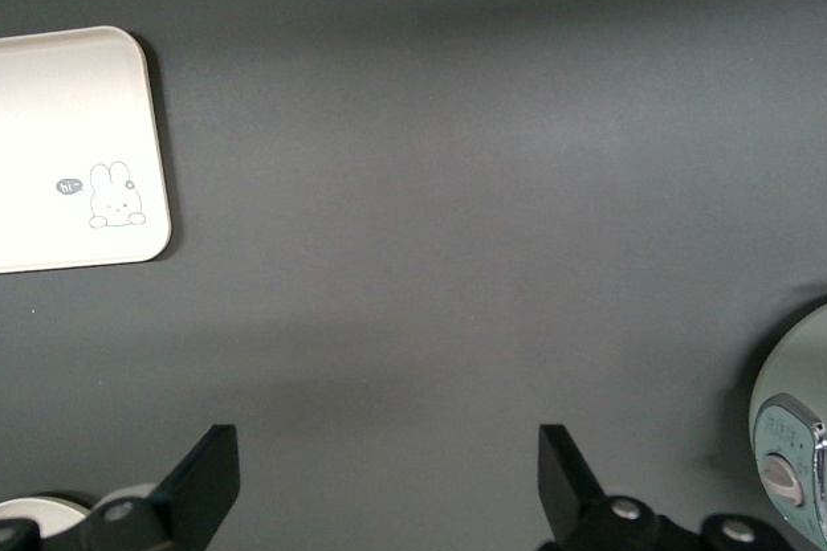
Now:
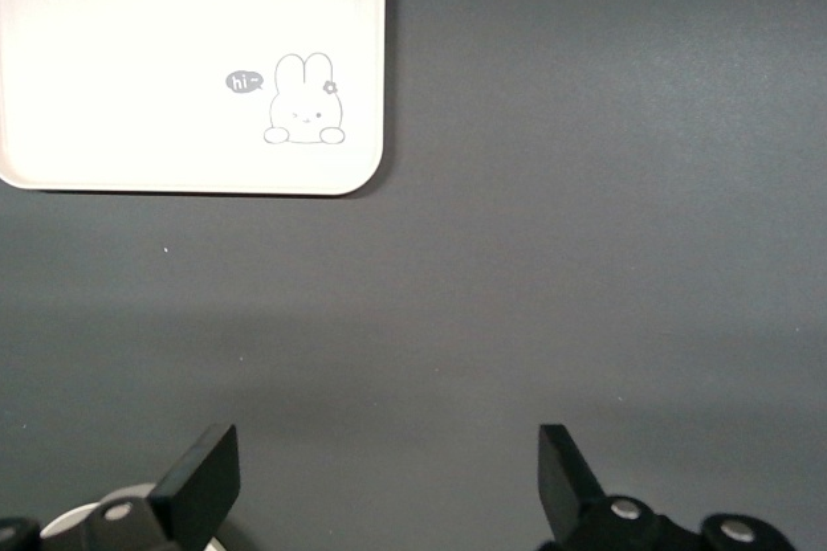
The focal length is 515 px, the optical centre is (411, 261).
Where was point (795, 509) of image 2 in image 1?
[493, 442]
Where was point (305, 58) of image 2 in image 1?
[109, 166]
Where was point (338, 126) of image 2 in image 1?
[140, 211]
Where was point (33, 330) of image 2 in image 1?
out of view
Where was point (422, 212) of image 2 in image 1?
[207, 265]
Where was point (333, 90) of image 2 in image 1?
[132, 187]
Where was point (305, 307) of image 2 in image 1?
[138, 341]
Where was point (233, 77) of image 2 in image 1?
[61, 184]
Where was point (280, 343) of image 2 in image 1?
[125, 369]
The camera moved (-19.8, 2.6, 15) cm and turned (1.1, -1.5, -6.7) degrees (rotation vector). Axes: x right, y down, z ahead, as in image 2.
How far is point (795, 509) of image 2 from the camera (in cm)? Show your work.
Same point in image 1: (493, 442)
Lens distortion: small
With the camera's turn undone = (493, 442) rotated by (-1.1, 1.5, 6.7) degrees = (485, 463)
Disparity in x = 485 - 795 = -310 px
Pixels from centre = 485 - 411 = 74 px
Depth = (focal length * move right - pixels from centre * move ahead) / disparity = (515 * (-19.8) - 74 * 15) / (-310) = (-10197 - 1110) / (-310) = -11307 / (-310) = 36.5 cm
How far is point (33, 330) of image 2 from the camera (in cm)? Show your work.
Same point in image 1: out of view, so can't triangulate
Depth by eye: about 41.2 cm
